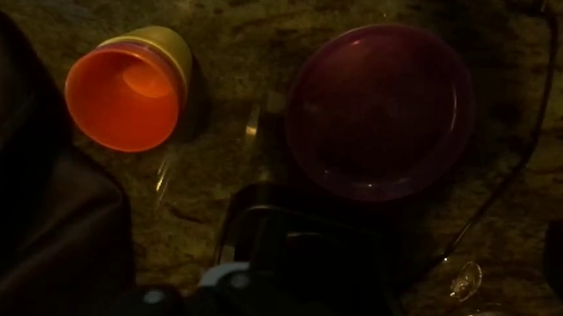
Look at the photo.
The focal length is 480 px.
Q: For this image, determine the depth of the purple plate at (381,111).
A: Approximately 48.6 centimetres
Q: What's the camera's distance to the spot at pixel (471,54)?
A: Approximately 46.1 centimetres
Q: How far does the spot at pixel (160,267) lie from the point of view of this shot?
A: Approximately 59.5 centimetres
